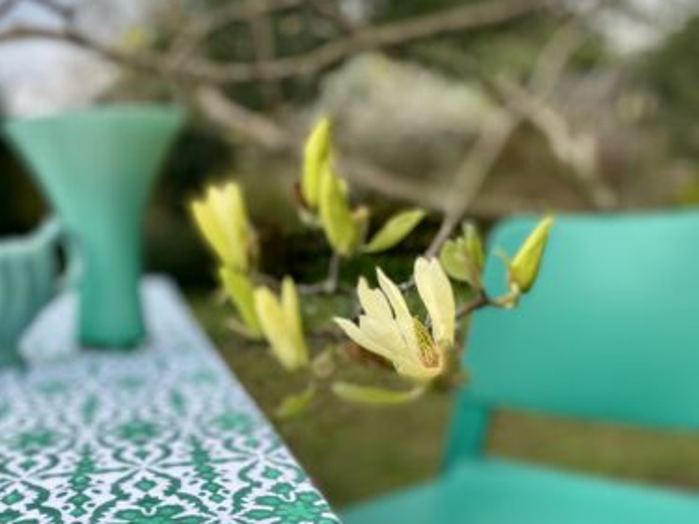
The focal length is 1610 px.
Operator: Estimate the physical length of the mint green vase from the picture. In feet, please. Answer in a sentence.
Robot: Taking its longest dimension, the mint green vase measures about 0.7 feet.
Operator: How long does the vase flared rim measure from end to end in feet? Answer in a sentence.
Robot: At full length, the vase flared rim measures close to 0.6 feet.
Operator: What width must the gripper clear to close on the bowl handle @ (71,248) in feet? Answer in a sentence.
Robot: The breadth of the bowl handle @ (71,248) is about 0.1 feet.
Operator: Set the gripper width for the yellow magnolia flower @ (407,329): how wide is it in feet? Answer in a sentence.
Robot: Side to side, the width of the yellow magnolia flower @ (407,329) is about 0.2 feet.
